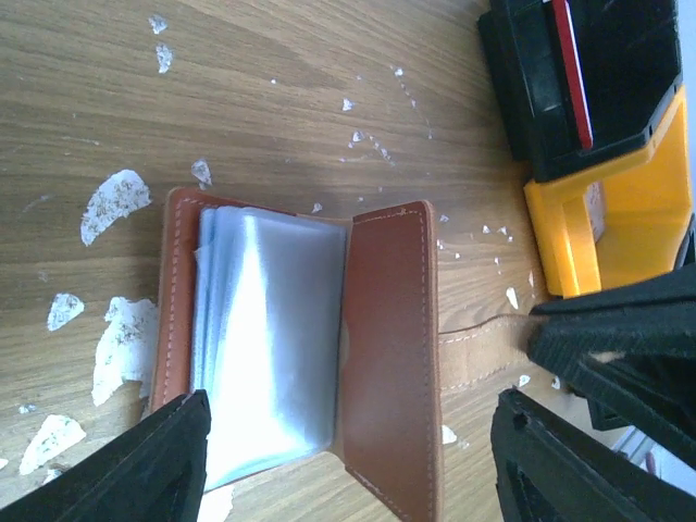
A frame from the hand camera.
After spinning the image a half circle, would the yellow bin at column 610, row 222 lie left or right of centre?
=> left
Should the camera pan right to bring the black bin at column 626, row 38 to the centre of the shot?
=> yes
Dragging the yellow bin at column 610, row 222 to the right in the image: away from the centre or toward the centre?
=> away from the centre
